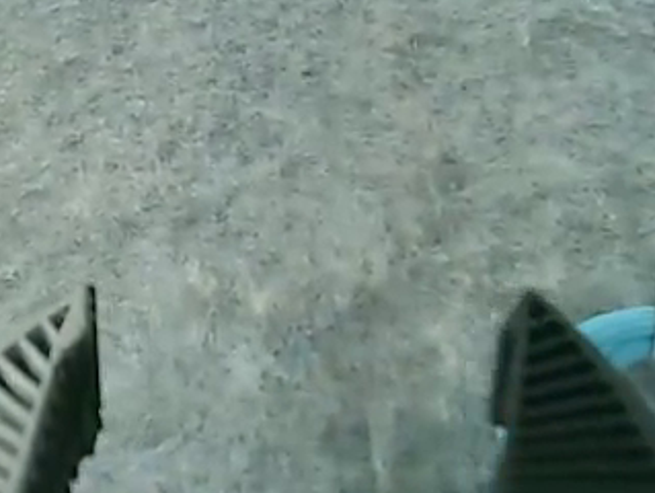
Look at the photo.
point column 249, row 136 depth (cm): 25.3
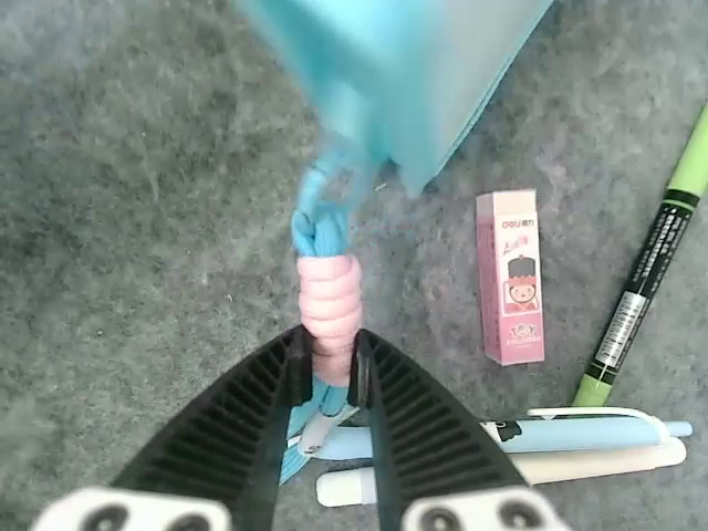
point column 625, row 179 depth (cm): 18.8
